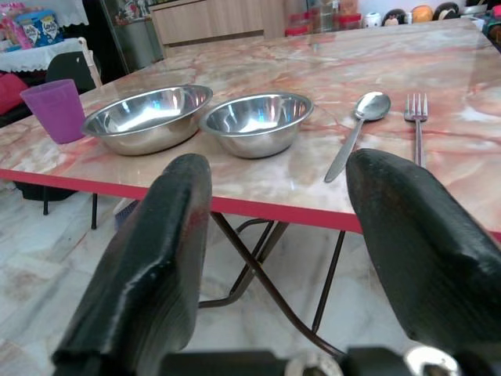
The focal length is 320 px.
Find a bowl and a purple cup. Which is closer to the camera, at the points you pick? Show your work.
Bowl: pixel (261, 132), depth ≈ 28.7 cm
Purple cup: pixel (52, 101), depth ≈ 44.7 cm
Depths: 28.7 < 44.7
Closer to the camera: bowl
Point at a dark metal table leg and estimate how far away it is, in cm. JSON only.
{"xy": [315, 327], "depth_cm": 80.3}
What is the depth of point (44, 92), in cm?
43.9
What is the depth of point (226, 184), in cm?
28.6
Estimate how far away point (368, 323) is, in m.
0.945
